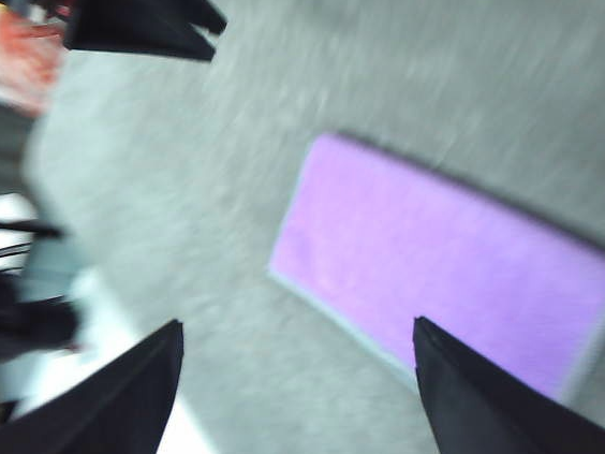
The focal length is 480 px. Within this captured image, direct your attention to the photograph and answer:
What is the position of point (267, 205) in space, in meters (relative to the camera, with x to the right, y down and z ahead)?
(-0.031, -0.019, 0.429)

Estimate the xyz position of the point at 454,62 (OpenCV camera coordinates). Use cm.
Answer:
(10.0, -10.9, 32.1)

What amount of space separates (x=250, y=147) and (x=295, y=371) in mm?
207

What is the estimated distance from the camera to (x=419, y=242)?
309 millimetres

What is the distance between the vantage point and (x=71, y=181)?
2.414ft

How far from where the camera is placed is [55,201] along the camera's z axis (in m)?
0.77

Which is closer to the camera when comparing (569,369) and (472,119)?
(569,369)

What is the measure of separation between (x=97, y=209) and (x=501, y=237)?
1.806 ft

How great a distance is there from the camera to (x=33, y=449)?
7.0 cm

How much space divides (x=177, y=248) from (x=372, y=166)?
26.7cm

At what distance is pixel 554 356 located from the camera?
0.25 metres

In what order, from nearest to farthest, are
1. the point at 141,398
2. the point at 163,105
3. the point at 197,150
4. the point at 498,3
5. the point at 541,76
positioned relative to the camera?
the point at 141,398 → the point at 541,76 → the point at 498,3 → the point at 197,150 → the point at 163,105

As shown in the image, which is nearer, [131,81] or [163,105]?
[163,105]

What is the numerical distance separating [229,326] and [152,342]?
1.114 ft

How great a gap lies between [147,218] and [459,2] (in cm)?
40.0

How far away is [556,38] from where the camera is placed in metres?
0.28

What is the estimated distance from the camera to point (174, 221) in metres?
0.53

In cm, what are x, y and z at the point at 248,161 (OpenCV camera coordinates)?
(-5.1, -6.2, 45.5)

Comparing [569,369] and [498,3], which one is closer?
[569,369]

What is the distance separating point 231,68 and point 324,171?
0.666ft

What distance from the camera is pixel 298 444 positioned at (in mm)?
367

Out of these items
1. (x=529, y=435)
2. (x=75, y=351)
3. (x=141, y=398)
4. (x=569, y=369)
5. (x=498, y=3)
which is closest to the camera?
(x=529, y=435)

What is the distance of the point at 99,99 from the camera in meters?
0.71
